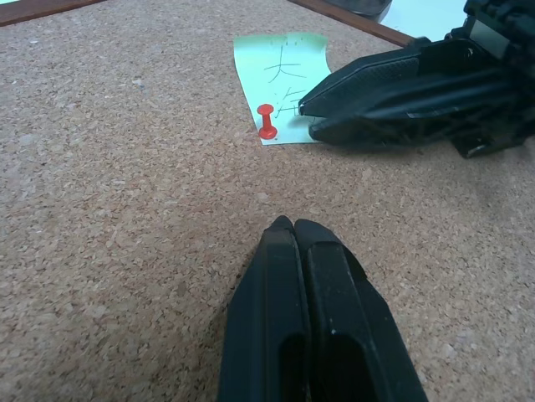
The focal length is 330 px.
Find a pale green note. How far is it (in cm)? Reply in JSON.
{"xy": [279, 67], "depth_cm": 17.6}
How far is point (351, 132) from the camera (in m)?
0.129
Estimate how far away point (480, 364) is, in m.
0.091
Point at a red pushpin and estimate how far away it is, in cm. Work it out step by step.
Location: (268, 131)
Endpoints: (266, 104), (268, 139)
Size in pixels = sqrt((268 - 266)^2 + (139 - 104)^2) = 35 px
Physical size: about 1.4 cm
Depth = focal length * physical size / size in pixels = 330 * 1.4 / 35 = 13.2 cm
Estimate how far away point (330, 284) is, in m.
0.067
